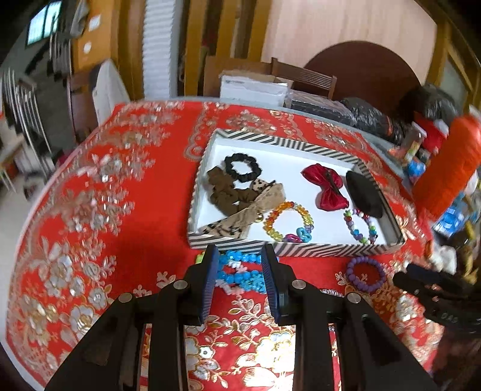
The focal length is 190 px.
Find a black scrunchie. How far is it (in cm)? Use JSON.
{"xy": [251, 160], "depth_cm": 31.3}
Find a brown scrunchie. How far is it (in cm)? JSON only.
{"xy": [224, 197], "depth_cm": 23.9}
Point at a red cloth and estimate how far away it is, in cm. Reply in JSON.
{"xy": [105, 231], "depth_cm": 19.7}
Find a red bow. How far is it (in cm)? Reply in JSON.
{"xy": [316, 174], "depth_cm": 31.3}
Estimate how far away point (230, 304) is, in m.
0.169
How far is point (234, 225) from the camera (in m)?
0.196
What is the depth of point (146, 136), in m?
0.355
